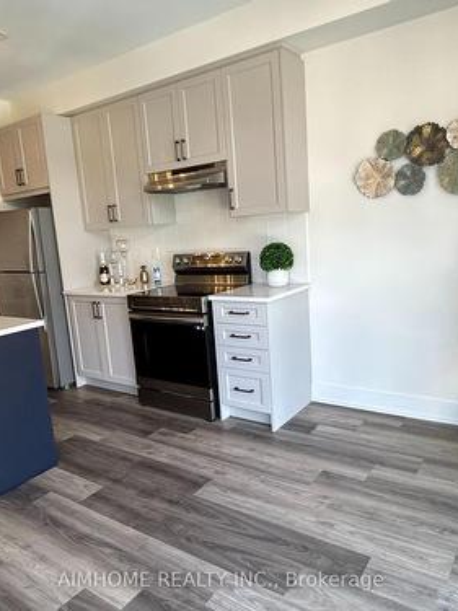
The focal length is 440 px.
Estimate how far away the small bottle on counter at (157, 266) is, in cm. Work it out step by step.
Endpoints: (156, 248), (157, 286)
Actual size ≈ 35.5 cm
Apparent size = √((157 − 156)² + (286 − 248)²) = 38 px
Depth = focal length × actual size ÷ apparent size = 440 × 35.5 ÷ 38 = 411.1 cm
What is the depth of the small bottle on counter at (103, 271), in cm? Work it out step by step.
Endpoints: (103, 252), (104, 286)
Actual size ≈ 32.7 cm
Apparent size = √((104 − 103)² + (286 − 252)²) = 34 px
Depth = focal length × actual size ÷ apparent size = 440 × 32.7 ÷ 34 = 423.2 cm
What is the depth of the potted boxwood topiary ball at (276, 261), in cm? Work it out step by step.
Endpoints: (275, 241), (275, 287)
Actual size ≈ 33.5 cm
Apparent size = 287 − 241 = 46 px
Depth = focal length × actual size ÷ apparent size = 440 × 33.5 ÷ 46 = 320.4 cm
